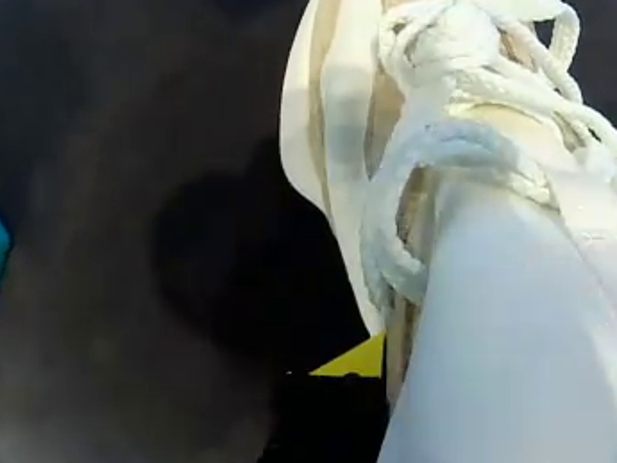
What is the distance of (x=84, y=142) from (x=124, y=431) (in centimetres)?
21.4

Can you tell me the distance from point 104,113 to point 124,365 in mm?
173

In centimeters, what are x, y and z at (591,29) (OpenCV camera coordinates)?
(20.1, -14.9, 19.0)

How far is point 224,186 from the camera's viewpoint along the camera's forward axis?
0.223 metres

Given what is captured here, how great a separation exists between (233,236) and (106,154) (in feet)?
0.363

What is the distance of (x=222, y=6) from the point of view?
21.9 centimetres

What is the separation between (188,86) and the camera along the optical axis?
223mm

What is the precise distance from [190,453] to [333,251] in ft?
0.621

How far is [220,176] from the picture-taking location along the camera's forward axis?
8.80 inches

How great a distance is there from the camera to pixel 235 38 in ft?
0.717

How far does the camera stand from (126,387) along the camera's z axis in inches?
9.46

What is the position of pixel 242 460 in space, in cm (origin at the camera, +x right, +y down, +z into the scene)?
(-5.7, 16.2, 23.4)

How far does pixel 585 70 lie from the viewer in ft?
0.635

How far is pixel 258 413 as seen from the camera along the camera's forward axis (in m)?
0.230

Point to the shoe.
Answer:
(442, 165)
